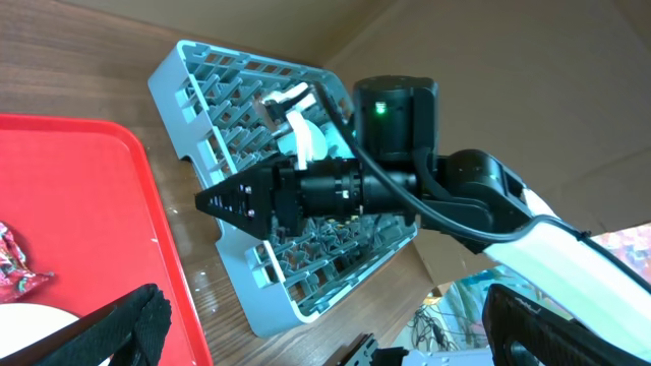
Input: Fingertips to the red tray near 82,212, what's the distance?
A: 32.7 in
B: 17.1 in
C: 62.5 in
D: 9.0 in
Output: B
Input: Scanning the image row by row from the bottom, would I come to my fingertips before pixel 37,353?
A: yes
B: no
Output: B
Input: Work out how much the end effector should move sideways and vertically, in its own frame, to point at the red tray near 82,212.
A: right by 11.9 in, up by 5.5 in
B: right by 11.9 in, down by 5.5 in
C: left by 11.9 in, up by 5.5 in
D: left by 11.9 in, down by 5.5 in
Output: D
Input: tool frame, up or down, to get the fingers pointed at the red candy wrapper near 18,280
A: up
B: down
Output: B
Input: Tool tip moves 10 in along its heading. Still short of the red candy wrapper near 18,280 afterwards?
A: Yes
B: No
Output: B
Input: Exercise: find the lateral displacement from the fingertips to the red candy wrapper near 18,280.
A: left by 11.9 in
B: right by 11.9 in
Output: A
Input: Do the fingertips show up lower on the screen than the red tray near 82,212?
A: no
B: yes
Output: B
